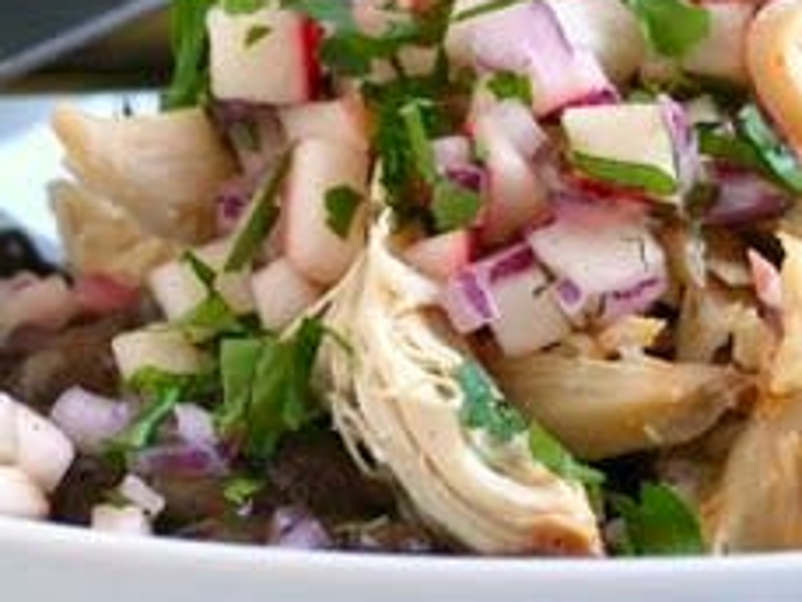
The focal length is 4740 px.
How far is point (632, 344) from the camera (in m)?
0.490
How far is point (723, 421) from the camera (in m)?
0.492
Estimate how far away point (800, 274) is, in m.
0.480
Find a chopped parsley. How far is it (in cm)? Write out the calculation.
Pixel: (267, 386)
Edges: (243, 453), (299, 320)
Size in the image = √((299 − 243)² + (453 − 320)²) = 144 px
Physical size ≈ 1.5 cm
Distance = focal length × physical size / size in the image = 4740 × 1.5 / 144 = 49.4 cm
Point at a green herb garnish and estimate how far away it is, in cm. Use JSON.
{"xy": [190, 47], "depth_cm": 54.2}
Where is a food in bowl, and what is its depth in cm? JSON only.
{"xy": [579, 264], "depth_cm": 49.2}
